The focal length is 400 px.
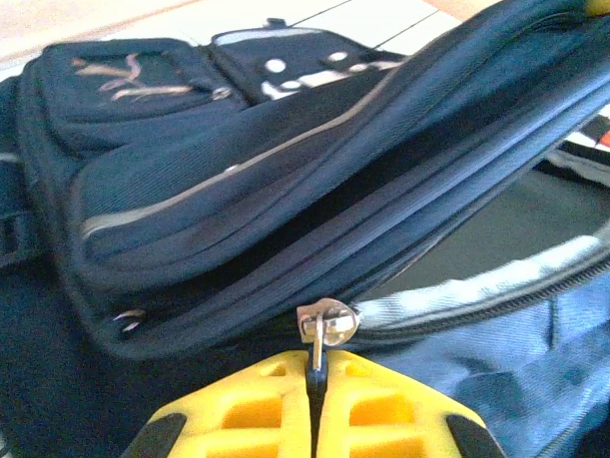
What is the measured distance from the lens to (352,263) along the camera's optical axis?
0.350 feet

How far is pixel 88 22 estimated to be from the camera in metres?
0.446

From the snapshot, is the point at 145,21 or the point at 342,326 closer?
the point at 342,326

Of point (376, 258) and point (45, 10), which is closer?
point (376, 258)

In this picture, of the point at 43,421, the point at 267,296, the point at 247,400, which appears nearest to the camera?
the point at 247,400

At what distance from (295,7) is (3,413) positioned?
0.563m

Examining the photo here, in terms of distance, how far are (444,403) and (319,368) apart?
24mm

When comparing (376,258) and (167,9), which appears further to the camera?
(167,9)

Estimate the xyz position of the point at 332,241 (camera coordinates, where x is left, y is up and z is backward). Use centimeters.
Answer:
(-0.7, -0.3, -10.6)

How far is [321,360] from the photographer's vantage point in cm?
8.1

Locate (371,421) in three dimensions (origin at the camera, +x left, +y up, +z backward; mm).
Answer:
(-12, -36, -73)

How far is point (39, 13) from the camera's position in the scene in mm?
406

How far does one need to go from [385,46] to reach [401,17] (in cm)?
10.4

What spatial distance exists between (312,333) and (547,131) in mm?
86

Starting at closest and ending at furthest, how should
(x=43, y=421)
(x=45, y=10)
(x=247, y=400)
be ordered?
(x=247, y=400)
(x=43, y=421)
(x=45, y=10)

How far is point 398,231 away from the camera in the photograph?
10.8 centimetres

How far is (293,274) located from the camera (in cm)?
10.5

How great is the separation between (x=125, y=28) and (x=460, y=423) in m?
0.525

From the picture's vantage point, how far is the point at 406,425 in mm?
62

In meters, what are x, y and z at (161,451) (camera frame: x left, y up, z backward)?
(0.020, -0.031, -0.054)

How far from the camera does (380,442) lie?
0.058m

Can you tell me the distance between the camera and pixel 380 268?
108 mm

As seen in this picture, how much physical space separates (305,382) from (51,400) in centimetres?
19.5
